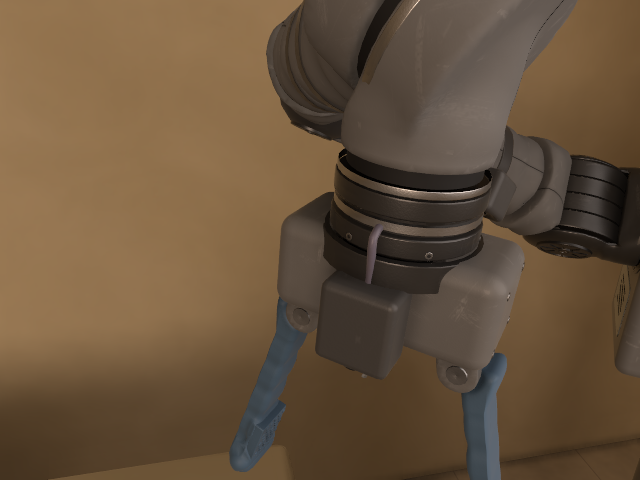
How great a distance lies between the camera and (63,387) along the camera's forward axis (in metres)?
1.453

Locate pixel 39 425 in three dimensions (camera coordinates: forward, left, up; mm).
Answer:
(1483, 708, -468)

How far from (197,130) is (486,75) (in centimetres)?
113.2

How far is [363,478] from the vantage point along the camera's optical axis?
6.012 ft

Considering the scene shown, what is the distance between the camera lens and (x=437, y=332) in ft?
0.770

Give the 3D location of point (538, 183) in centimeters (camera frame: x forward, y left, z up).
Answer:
(63.7, -23.7, 6.1)

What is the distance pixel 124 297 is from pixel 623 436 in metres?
1.741

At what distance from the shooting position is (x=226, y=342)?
150.8cm

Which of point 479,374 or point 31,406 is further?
point 31,406

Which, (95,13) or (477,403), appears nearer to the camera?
(477,403)

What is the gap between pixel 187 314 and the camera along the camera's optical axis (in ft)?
4.750

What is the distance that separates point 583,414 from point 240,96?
1532mm

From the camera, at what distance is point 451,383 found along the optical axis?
0.827 feet

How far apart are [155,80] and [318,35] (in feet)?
3.547

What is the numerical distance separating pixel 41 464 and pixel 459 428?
120.3cm

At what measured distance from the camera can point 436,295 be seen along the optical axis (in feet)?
0.751

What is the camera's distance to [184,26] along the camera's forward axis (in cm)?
117.5

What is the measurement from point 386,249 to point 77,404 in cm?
147.0

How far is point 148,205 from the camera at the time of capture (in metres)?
1.310

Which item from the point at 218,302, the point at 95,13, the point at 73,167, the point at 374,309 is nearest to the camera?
the point at 374,309

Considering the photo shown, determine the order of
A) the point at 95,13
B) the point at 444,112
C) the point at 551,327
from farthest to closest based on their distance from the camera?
the point at 551,327
the point at 95,13
the point at 444,112

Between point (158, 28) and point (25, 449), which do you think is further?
point (25, 449)

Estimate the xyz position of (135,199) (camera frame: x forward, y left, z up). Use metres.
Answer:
(1.298, 0.408, 0.089)
